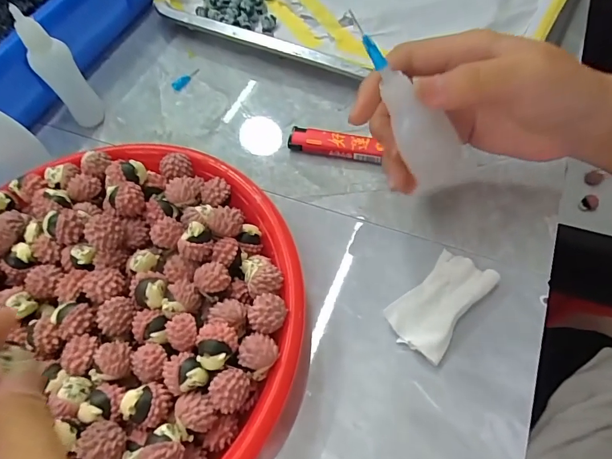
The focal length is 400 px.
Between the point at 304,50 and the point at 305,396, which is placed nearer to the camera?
the point at 305,396

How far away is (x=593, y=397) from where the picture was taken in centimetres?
30.7

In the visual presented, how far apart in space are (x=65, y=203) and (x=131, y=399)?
130 millimetres

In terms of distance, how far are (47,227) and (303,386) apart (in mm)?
171

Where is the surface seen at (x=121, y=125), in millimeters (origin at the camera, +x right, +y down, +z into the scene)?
(-151, -85, 332)

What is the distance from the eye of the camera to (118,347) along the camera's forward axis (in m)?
0.20

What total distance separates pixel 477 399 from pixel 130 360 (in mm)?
177

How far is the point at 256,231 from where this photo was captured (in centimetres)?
24.9

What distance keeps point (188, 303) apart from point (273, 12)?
1.009 ft

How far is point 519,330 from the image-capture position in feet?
0.73

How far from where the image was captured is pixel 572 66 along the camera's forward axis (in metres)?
0.19

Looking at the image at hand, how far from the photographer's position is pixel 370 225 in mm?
265

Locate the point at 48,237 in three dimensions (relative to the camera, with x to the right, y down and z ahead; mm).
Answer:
(-149, 4, 234)

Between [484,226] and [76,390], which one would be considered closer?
[76,390]

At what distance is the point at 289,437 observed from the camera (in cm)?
20.4

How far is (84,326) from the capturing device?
0.21 metres

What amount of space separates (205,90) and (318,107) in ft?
0.33

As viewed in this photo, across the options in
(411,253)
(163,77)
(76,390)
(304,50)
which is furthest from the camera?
(163,77)

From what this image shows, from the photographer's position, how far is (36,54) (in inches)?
11.16

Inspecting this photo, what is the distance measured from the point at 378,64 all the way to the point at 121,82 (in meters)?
0.26

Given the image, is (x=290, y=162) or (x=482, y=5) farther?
(x=482, y=5)

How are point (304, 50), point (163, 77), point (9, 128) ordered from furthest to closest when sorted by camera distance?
point (163, 77)
point (304, 50)
point (9, 128)

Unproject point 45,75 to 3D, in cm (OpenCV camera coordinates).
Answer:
(-18.9, -11.2, 29.3)
